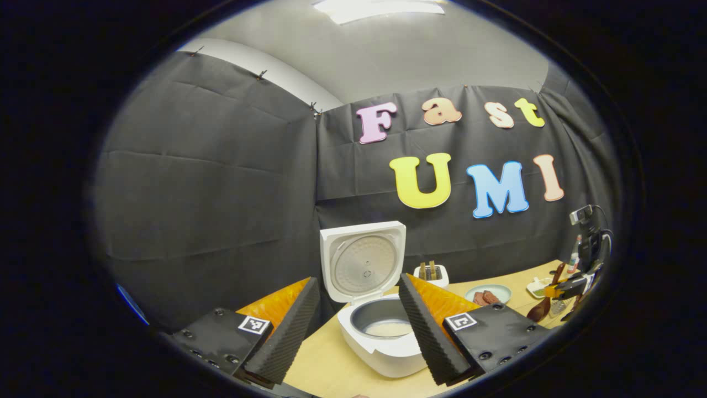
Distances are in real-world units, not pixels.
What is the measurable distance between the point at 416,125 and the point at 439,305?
118.0cm

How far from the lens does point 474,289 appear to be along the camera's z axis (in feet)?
1.738

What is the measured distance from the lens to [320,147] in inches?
51.83

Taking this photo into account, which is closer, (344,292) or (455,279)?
(344,292)

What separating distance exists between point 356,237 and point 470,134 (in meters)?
0.995

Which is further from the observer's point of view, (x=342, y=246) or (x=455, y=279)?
(x=455, y=279)

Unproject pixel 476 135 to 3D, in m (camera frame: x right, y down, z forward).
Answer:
(0.752, -0.453, 0.817)

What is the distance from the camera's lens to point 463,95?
2.852ft

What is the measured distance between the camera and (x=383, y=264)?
0.496 metres

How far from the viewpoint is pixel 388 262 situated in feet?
1.644

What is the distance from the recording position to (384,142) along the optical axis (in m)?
1.091

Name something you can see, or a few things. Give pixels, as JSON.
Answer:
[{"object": "spoon", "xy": [537, 311]}, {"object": "white rice cooker", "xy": [381, 342]}]

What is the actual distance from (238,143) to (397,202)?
0.945 meters

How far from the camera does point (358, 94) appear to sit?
265.4cm

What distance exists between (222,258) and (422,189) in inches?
42.88

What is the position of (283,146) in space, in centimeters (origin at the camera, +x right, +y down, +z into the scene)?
(-45.1, -39.8, 101.8)

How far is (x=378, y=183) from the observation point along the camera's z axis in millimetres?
1056

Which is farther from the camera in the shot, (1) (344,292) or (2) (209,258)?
(2) (209,258)
